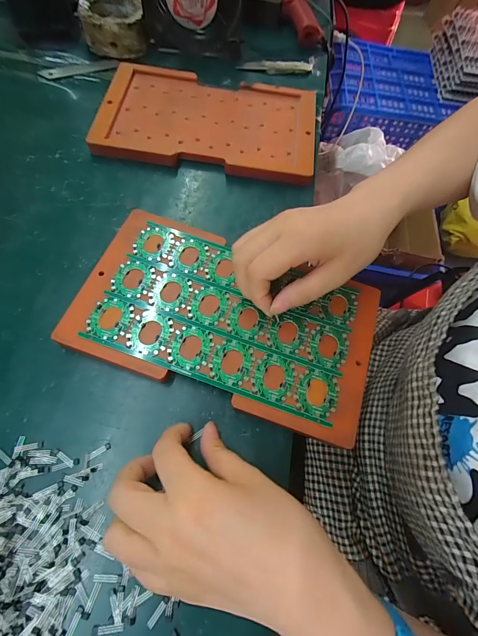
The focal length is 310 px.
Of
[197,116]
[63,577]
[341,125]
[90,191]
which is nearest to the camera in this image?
[63,577]

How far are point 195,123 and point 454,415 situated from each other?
14.51 inches

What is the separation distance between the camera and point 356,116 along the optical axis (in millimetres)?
921

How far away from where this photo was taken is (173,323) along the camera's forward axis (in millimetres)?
251

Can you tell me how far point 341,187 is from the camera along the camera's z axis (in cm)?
80.3

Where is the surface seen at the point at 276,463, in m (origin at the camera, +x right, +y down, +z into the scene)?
(0.029, 0.110, 0.236)

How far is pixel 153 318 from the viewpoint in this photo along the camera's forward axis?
0.823 feet

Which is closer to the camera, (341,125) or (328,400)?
(328,400)

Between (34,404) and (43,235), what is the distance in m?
0.156

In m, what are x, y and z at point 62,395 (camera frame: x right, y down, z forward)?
(-0.134, 0.059, 0.236)

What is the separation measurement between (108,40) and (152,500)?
1.629 feet

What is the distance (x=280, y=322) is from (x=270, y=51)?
0.400 m

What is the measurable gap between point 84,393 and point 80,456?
4.4cm

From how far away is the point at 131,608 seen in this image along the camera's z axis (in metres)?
0.188

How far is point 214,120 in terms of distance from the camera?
1.165 ft

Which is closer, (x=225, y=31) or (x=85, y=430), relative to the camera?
(x=85, y=430)

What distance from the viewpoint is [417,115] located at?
36.97 inches

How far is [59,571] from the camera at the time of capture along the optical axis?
193 millimetres

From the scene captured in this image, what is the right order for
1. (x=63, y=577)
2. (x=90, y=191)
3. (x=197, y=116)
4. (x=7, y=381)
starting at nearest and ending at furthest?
1. (x=63, y=577)
2. (x=7, y=381)
3. (x=90, y=191)
4. (x=197, y=116)

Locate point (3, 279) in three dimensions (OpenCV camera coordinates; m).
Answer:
(-0.204, -0.033, 0.270)

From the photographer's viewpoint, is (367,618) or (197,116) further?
(197,116)

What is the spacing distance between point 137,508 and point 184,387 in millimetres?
91

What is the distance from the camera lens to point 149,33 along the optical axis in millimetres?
393
